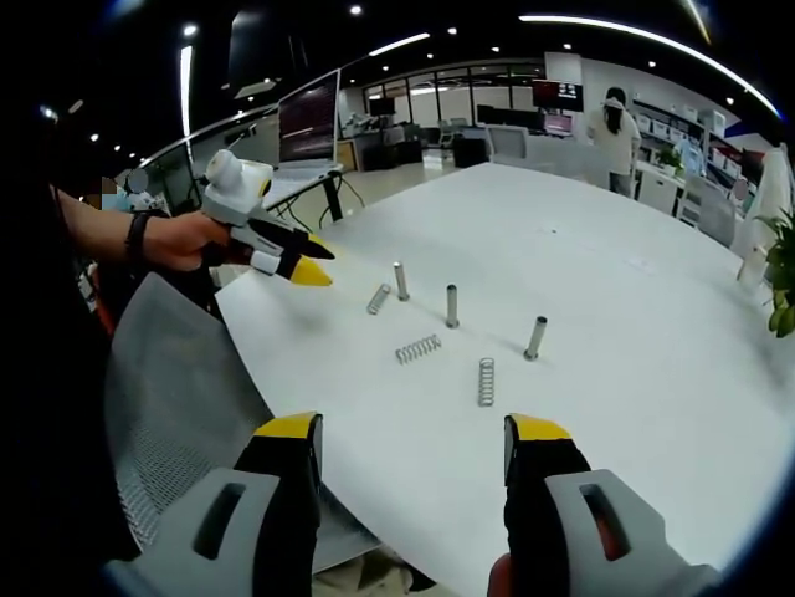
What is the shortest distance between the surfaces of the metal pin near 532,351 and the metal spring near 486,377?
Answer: roughly 3.8 cm
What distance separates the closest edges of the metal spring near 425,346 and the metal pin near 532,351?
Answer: roughly 9.9 cm
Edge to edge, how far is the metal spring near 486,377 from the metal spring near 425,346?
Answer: roughly 5.3 cm
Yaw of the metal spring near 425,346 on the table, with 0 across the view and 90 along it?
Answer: roughly 24 deg
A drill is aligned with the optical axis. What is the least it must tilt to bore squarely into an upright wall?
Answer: roughly 39 deg
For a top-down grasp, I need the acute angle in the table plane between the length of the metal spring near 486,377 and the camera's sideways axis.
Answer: roughly 77 deg
